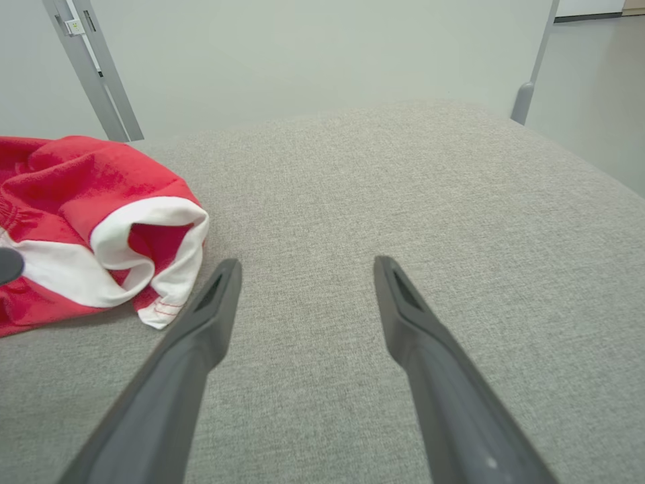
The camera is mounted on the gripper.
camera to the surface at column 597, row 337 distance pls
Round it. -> About 18 centimetres.
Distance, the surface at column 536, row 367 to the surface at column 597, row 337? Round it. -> 4 centimetres
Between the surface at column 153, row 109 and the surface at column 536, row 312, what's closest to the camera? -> It looks like the surface at column 536, row 312 is nearer.
